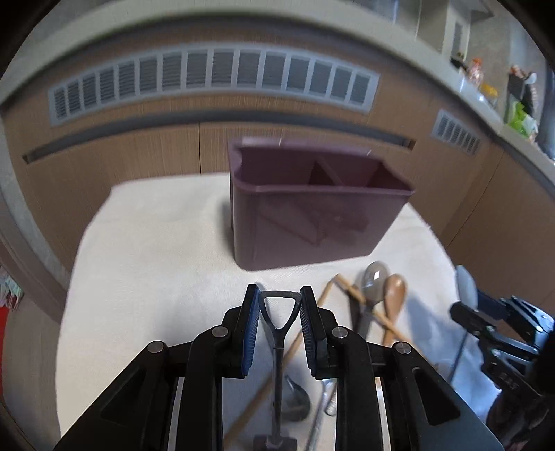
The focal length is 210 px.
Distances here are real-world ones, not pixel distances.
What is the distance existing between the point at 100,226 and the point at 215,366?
288mm

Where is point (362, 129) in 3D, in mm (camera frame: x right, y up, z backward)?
(158, 196, -343)

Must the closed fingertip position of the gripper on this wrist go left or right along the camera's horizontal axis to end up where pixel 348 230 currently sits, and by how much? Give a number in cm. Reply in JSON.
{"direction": "right", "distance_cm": 7.0}

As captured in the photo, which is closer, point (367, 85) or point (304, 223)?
point (304, 223)

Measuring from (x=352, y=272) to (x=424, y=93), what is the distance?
396 mm

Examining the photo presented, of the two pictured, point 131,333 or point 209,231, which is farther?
point 209,231

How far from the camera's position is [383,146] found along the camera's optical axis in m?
0.367

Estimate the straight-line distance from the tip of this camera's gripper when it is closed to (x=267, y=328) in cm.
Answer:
6.7

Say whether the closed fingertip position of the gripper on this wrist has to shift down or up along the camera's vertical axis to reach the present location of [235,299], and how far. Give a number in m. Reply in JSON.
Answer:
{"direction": "down", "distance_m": 0.026}

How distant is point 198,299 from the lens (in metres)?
0.184

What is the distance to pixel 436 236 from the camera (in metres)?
0.677

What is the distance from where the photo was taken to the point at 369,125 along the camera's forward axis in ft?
1.092

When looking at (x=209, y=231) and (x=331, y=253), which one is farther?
(x=209, y=231)

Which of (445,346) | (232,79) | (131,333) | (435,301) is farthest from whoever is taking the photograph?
(232,79)

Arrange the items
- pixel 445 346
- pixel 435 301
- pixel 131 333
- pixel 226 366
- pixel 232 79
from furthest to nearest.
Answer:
pixel 232 79 → pixel 435 301 → pixel 445 346 → pixel 131 333 → pixel 226 366

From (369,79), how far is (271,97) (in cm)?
17.5

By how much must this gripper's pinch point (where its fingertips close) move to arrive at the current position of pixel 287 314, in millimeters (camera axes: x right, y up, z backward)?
(8, -39, -59)

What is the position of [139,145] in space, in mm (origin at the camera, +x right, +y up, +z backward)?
(-227, 147, -274)

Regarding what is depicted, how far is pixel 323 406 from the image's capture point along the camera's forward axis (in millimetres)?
129

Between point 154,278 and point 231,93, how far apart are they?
0.267m

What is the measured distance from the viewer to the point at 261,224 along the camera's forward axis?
0.167 metres

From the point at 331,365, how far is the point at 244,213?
12.2cm

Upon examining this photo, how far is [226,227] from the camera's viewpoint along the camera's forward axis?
0.257 metres

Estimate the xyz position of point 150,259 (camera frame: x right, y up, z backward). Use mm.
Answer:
(-141, -28, -205)

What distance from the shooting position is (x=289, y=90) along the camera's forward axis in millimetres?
270

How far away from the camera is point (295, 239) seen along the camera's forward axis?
0.192 meters

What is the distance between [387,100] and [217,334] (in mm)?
425
